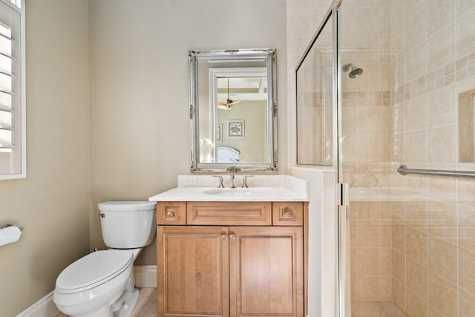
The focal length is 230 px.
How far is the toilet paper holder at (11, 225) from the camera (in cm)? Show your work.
Opposite edges: (2, 226), (23, 229)
Physical span ~ 12.7 cm
Apparent span = sqrt((23 - 2)**2 + (229 - 226)**2) = 21 px
Distance = focal length * physical span / apparent span = 230 * 12.7 / 21 = 139.1 cm
